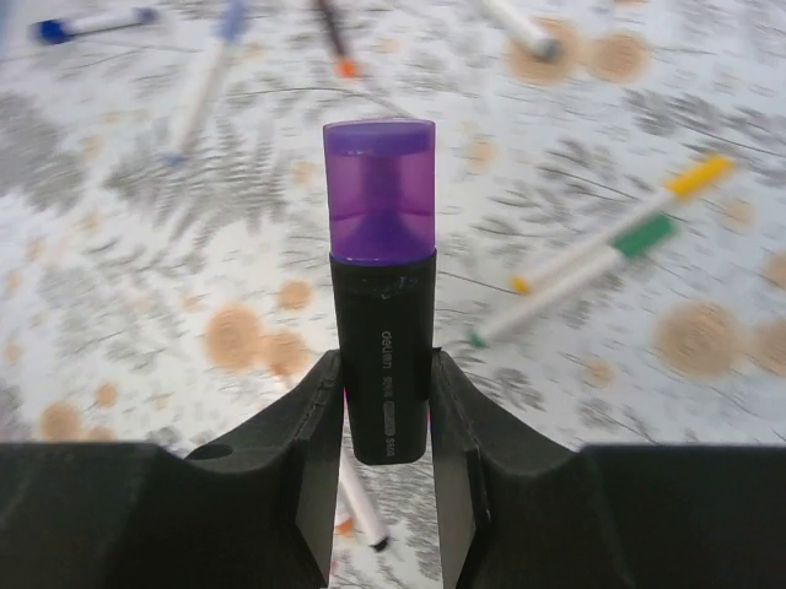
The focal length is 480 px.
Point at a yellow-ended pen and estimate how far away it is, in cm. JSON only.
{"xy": [678, 189], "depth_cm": 25.4}
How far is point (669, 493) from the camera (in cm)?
3.3
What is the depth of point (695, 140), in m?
0.25
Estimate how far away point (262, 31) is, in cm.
32.9
